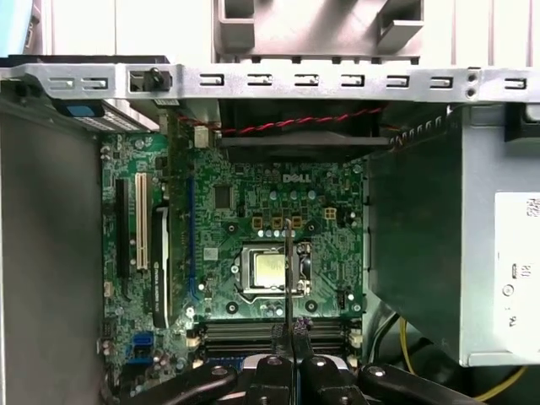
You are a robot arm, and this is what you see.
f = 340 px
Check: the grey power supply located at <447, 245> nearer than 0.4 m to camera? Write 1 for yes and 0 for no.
1
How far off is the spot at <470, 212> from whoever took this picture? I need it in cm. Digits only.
17.7
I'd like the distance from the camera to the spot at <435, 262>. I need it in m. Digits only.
0.203
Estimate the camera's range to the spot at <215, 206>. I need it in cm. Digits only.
31.2
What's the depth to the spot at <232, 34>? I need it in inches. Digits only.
11.7
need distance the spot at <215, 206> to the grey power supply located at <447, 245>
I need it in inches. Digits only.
7.7
